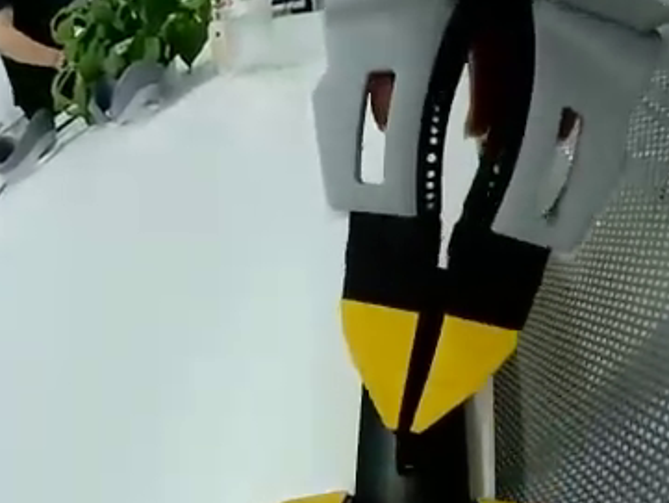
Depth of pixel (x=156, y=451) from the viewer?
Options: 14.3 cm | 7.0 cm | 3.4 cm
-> 14.3 cm
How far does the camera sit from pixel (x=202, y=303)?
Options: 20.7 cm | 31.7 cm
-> 20.7 cm
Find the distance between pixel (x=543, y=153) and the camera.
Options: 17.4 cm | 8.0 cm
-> 8.0 cm
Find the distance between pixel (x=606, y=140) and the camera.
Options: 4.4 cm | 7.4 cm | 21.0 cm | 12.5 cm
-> 7.4 cm
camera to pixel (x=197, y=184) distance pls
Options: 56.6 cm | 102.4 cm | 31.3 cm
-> 31.3 cm
